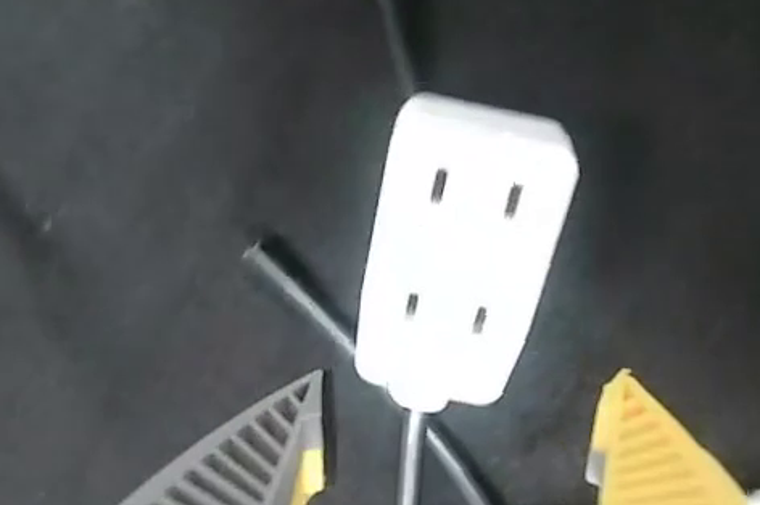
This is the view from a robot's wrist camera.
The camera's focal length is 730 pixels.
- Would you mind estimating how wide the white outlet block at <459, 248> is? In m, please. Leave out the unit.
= 0.029
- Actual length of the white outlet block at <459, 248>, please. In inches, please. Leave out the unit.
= 2.2
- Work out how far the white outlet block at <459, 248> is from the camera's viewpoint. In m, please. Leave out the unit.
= 0.120
